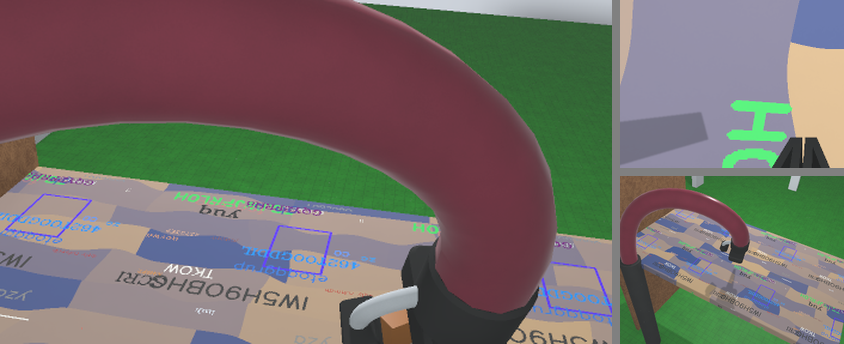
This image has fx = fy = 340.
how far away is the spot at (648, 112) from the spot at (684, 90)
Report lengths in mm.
12
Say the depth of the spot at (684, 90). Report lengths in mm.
107
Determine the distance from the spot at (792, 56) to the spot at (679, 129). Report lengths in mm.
41
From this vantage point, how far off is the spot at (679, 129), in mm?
111
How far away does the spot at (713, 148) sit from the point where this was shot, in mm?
114
